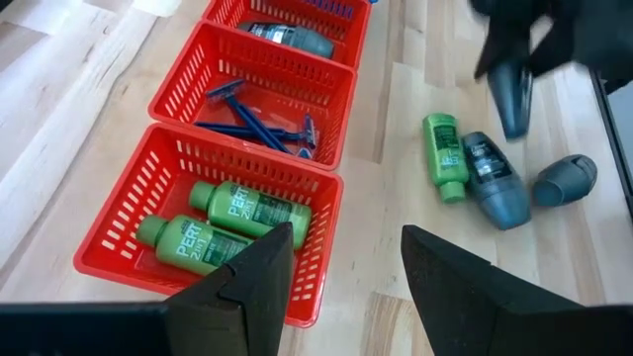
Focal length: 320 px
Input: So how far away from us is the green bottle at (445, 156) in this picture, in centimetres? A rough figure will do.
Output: Roughly 33 cm.
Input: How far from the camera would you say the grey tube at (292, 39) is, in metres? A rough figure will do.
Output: Its depth is about 0.32 m.
